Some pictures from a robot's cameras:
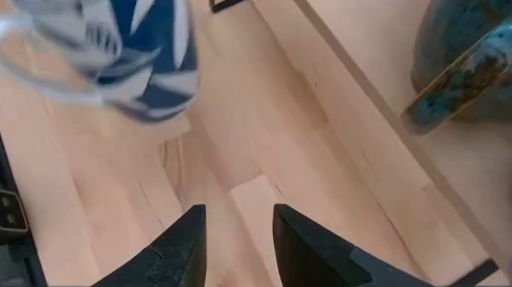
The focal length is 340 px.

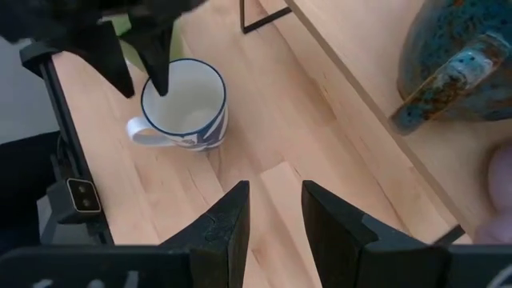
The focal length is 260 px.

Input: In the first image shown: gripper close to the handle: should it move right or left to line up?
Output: right
